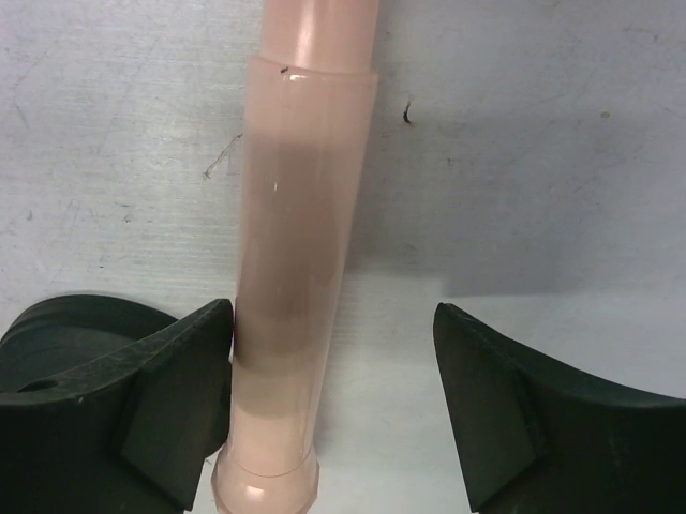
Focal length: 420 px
(1) What's the camera's distance to point column 170, row 111 in inches? A rough figure will do. Just the number.
Solution: 5
(2) camera distance: point column 413, row 107 less than point column 412, row 468?
Solution: Yes.
(3) Between point column 516, row 292 and point column 429, row 190, what's closest to the camera?
Solution: point column 429, row 190
(4) How far apart, point to point, are point column 634, row 274 and point column 412, row 468 in inches? A rough figure will do. Just the number.
Solution: 6
(5) Does the camera see point column 349, row 159 at a greater distance than point column 634, row 274?
Solution: No.
(6) Point column 429, row 190 to point column 413, row 107, how far in inches? A rough figure will do. Just the number.
Solution: 1
